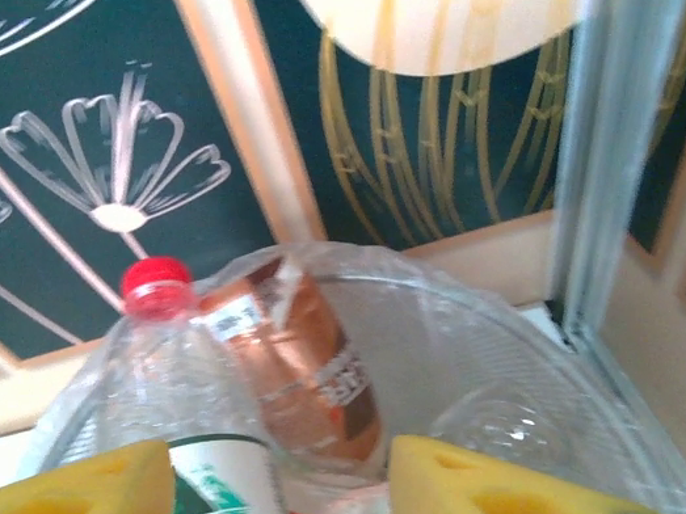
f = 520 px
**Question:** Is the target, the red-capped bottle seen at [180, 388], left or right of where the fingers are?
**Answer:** left

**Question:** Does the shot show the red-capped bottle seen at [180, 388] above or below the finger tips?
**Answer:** above

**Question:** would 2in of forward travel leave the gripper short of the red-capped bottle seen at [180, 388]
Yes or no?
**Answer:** yes

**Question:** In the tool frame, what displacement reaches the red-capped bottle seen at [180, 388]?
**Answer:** left 1.5in, then down 2.5in, then forward 3.9in

